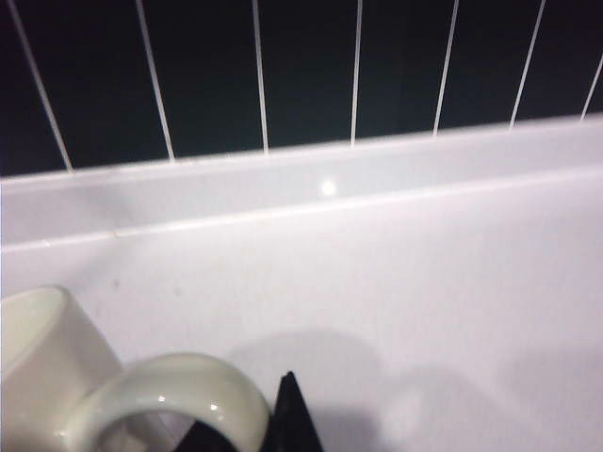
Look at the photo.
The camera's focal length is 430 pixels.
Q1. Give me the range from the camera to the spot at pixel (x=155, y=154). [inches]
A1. Somewhere near 13.8 inches.

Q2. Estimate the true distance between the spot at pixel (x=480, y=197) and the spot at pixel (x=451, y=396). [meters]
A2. Approximately 0.229 meters.

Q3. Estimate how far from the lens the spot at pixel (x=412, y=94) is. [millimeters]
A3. I'd estimate 371 millimeters.

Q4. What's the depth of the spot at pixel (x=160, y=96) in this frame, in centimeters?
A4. It's about 32.5 centimeters away.

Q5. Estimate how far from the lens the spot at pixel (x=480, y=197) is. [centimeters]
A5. About 40.8 centimeters.

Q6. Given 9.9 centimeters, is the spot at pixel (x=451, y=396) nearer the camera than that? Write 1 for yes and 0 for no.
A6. 0

